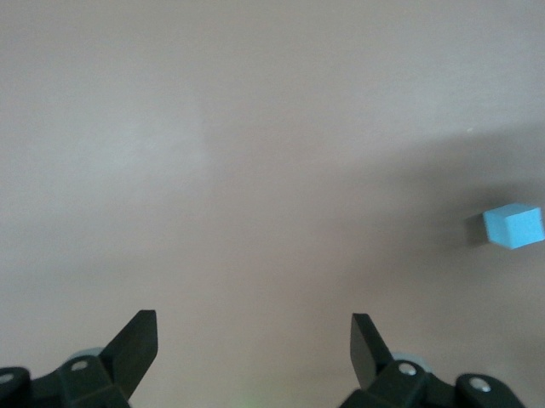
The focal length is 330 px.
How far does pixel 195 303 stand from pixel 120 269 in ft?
0.525

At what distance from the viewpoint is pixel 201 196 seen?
614 millimetres

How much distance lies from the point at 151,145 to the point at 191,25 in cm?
22.1

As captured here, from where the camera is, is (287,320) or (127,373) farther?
(287,320)

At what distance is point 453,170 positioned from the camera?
604 millimetres

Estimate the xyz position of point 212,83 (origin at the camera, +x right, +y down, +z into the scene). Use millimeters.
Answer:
(-111, -220, 584)

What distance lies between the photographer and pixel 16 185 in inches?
24.17

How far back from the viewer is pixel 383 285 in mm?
637

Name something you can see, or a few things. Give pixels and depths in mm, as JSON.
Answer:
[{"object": "blue block", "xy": [513, 226], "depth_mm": 560}]

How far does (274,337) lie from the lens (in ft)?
2.151

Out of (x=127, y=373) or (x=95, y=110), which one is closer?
(x=127, y=373)

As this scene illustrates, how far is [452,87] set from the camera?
1.907 ft

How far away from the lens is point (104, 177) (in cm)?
61.0

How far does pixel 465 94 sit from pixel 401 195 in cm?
21.0

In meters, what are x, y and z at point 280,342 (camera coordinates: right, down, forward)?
(0.011, 0.271, 0.657)

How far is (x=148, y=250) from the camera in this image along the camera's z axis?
63.1cm

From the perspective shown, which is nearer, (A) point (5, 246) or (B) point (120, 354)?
(B) point (120, 354)

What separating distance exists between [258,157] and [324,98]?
0.521 feet
